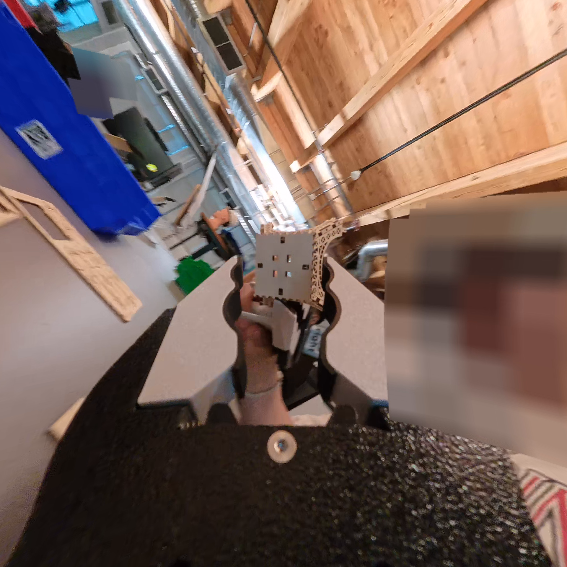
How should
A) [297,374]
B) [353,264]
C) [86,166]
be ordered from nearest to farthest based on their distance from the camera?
[86,166] → [297,374] → [353,264]

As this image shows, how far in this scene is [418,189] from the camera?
2905mm

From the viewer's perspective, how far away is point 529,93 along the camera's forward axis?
1748 mm

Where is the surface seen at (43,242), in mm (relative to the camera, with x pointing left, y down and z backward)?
(230, -40, -228)

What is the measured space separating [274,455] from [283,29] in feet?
13.096

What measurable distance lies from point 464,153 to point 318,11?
2.234 meters

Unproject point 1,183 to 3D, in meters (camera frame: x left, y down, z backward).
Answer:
(0.274, -0.097, -0.231)

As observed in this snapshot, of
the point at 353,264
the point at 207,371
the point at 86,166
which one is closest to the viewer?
the point at 207,371

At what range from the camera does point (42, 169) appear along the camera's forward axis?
1.129 ft

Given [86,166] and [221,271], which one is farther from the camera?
[86,166]

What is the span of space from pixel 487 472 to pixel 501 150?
2979mm

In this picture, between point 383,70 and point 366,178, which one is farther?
point 366,178

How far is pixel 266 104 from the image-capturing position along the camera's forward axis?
408.7 cm

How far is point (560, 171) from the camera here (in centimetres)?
158.9

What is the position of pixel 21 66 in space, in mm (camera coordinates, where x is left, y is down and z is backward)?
(346, -286, -314)

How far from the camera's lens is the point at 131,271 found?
17.15 inches

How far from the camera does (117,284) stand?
32.4 centimetres

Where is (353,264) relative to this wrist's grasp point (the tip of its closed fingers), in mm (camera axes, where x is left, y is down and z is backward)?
(-1232, -320, -4024)

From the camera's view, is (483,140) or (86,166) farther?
(483,140)

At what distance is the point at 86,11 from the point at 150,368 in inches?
337.72

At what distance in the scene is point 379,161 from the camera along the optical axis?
9.815 ft

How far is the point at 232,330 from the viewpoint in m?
0.083

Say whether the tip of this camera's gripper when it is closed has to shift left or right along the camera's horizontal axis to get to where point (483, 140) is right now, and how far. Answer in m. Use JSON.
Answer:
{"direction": "right", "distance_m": 1.784}

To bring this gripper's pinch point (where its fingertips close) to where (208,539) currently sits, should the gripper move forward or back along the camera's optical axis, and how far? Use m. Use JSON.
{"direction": "back", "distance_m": 0.114}

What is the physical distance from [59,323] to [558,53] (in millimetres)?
2738

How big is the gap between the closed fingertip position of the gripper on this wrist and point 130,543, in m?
0.130
